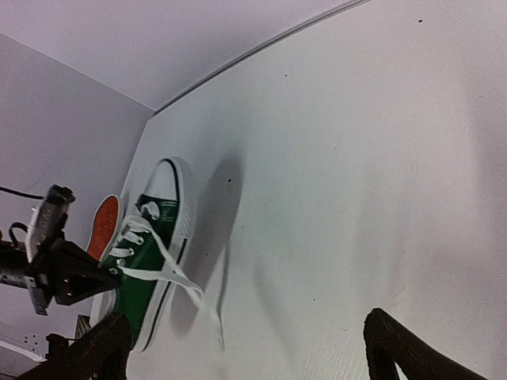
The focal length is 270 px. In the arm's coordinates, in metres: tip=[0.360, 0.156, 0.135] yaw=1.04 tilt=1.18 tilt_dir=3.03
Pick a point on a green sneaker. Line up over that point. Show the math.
Green sneaker: at (148, 249)
Spot straight below the gripper: (376, 321)
Error right in the image ≈ -0.197 m
Error up in the image ≈ 0.085 m
Image right, in the arm's axes = (cos(yaw), sin(yaw)) = (cos(1.04), sin(1.04)) = (0.506, 0.862)
Image up, in the arm's axes = (-sin(yaw), cos(yaw)) = (-0.862, 0.506)
Move = error right * image right + error up * image up = -0.197 * (0.506, 0.862) + 0.085 * (-0.862, 0.506) = (-0.173, -0.127) m
Goal = tip + move = (0.360, 0.156) + (-0.173, -0.127) = (0.187, 0.029) m
Distance to move = sqrt((-0.173)^2 + (-0.127)^2) = 0.215 m
Already lined up (within 0.02 m)? 0.215 >= 0.02, so no
